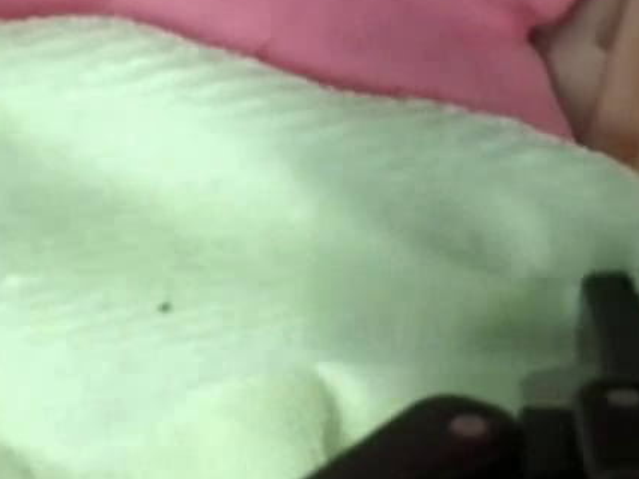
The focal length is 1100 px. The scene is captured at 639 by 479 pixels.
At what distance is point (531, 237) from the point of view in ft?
0.54

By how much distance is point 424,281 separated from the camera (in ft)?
0.55

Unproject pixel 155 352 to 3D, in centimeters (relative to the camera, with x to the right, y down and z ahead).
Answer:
(-2.4, 1.7, 17.0)

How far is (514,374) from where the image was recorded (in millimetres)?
164

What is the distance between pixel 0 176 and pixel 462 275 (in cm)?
7.1

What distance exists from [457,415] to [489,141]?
0.189 feet

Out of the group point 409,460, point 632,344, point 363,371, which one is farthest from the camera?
point 363,371

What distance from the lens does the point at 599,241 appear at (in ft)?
0.53

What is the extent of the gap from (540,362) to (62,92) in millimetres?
82

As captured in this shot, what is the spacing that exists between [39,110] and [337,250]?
0.05 m

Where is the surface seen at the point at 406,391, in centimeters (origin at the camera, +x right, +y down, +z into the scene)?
(1.3, 2.3, 16.6)

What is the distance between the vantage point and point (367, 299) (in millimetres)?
168

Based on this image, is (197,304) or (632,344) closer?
(632,344)

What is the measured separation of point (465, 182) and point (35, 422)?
7.3 centimetres

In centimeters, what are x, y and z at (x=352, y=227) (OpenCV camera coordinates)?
(0.5, -0.2, 16.8)

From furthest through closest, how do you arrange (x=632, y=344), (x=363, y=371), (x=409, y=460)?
(x=363, y=371), (x=632, y=344), (x=409, y=460)

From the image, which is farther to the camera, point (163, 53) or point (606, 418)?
point (163, 53)

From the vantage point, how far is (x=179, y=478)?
16.9cm

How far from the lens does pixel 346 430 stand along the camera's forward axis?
17.0 cm

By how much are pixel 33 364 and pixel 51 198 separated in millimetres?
25

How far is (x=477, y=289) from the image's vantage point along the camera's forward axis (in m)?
0.17

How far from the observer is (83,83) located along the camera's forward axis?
170mm

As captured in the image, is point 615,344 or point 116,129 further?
point 116,129
